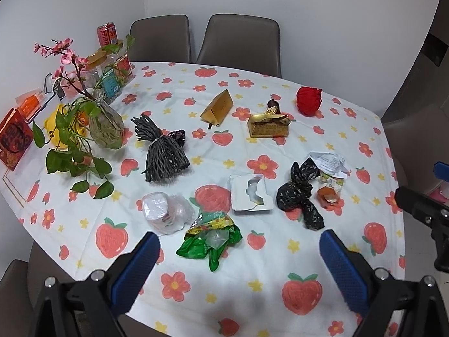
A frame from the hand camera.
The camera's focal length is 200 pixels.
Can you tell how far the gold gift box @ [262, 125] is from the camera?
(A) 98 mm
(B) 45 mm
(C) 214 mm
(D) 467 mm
D
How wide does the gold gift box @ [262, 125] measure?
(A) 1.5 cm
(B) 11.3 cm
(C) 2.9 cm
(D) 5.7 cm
D
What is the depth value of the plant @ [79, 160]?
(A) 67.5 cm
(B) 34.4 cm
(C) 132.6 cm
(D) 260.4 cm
B
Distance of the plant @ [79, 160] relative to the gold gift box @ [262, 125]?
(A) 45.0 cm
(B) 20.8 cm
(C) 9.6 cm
A
